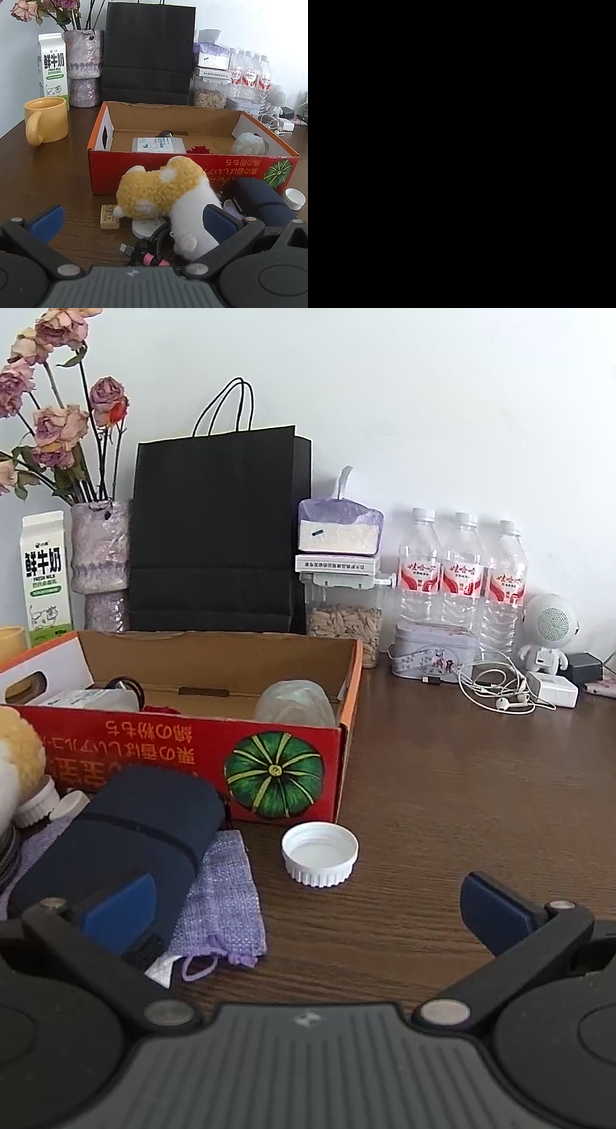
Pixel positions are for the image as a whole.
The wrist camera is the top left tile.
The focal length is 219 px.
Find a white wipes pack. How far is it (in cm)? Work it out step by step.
Location: (159, 144)
Edge pixels: (132, 145), (184, 145)
Span in pixels = 184 - 132 = 52 px
Real span ≈ 8.4 cm
Depth = focal length · real span / span in pixels = 219 · 8.4 / 52 = 35.4 cm
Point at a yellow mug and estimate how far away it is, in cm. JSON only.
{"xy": [46, 124], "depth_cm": 41.5}
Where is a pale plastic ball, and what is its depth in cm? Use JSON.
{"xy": [249, 143], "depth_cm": 35.9}
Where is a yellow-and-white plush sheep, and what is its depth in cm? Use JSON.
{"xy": [164, 194], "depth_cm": 22.3}
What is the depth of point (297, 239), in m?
0.071
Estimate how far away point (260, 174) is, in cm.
29.1
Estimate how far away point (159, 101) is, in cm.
63.4
